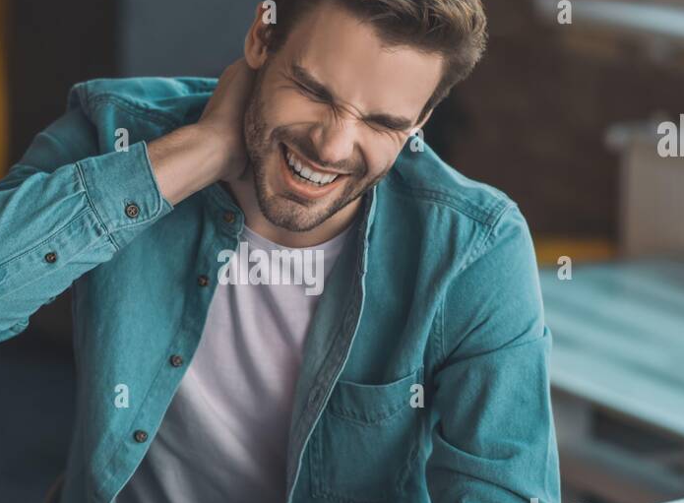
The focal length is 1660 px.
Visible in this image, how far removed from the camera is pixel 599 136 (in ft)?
14.6

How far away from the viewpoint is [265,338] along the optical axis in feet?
6.11

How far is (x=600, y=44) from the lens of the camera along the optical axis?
442 cm

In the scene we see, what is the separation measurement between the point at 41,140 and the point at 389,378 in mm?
469

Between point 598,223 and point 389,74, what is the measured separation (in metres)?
2.89

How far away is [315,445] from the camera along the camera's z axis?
180cm

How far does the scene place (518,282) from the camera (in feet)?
5.70

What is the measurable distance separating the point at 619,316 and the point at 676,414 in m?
0.63

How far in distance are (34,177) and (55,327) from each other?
3.22 m

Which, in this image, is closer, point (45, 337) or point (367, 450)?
point (367, 450)

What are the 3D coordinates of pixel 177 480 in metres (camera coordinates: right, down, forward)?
(-0.19, 0.26, 1.89)

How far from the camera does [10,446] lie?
4.13 metres

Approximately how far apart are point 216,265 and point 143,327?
4.2 inches

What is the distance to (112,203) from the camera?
1.68 meters

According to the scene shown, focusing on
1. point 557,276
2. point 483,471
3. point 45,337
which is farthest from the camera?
point 45,337

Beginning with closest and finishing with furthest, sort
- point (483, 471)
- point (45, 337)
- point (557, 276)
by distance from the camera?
1. point (483, 471)
2. point (557, 276)
3. point (45, 337)

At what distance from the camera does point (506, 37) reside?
187 inches

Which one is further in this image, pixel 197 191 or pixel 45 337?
pixel 45 337

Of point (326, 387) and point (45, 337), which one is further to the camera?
point (45, 337)

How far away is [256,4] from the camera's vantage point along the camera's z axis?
15.0 ft

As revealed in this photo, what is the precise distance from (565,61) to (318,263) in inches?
111

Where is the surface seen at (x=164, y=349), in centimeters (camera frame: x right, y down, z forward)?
(-20, 11, 183)

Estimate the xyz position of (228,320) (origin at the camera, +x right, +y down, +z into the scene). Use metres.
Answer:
(-0.13, 0.08, 1.87)
